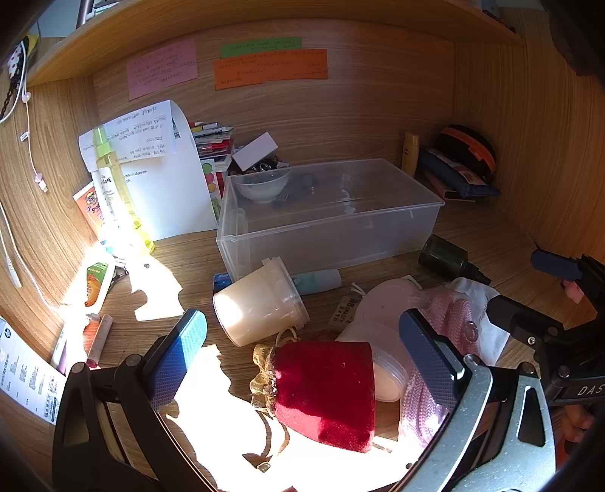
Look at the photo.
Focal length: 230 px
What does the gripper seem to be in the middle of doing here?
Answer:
Picking up or sorting cluttered items
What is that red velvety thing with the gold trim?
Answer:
It looks like a small drawstring pouch.
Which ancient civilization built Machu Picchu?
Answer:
The Inca
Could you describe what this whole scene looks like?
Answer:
A wooden desk nook or shelf is cluttered with small items, including cups, bottles, pouches and papers, with a clear plastic bin toward the back. Colored sticky notes are stuck on the back wall, and bright sunlight falls across the front. Dark gripper jaws reach in from the bottom of the view.
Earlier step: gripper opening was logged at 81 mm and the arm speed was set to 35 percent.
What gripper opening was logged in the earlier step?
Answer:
The gripper opening was logged at 81 mm.
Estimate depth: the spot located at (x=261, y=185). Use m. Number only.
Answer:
0.347
